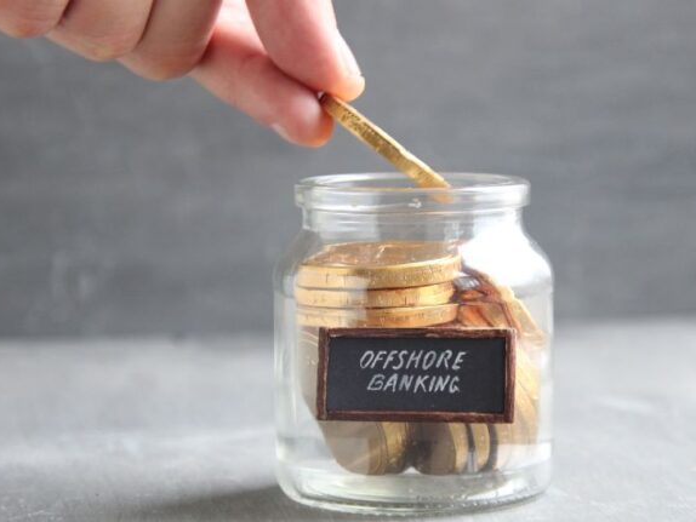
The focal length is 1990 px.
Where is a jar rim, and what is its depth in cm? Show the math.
Pixel: (409, 196)
Edge pixels: (295, 194), (528, 191)
Size in the image = √((528 - 295)² + (194 - 191)²) = 233 px
Physical size ≈ 6.1 cm
Distance = focal length · physical size / size in the image = 1990 · 6.1 / 233 = 52.1 cm
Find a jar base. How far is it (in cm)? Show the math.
Pixel: (411, 491)
Edge pixels: (285, 491), (545, 488)
Size in the image = √((545 - 285)² + (491 - 488)²) = 260 px
Physical size ≈ 6.8 cm
Distance = focal length · physical size / size in the image = 1990 · 6.8 / 260 = 52.0 cm
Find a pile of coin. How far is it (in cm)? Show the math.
Pixel: (411, 304)
Edge pixels: (343, 244), (489, 469)
Size in the image = √((489 - 343)² + (469 - 244)²) = 268 px
Physical size ≈ 6.9 cm
Distance = focal length · physical size / size in the image = 1990 · 6.9 / 268 = 51.2 cm
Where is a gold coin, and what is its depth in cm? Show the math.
Pixel: (380, 265)
Edge pixels: (297, 271), (460, 261)
Size in the image = √((460 - 297)² + (271 - 261)²) = 163 px
Physical size ≈ 4.2 cm
Distance = focal length · physical size / size in the image = 1990 · 4.2 / 163 = 51.3 cm
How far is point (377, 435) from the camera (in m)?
0.510
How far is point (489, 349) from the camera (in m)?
0.510
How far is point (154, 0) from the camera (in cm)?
53.5
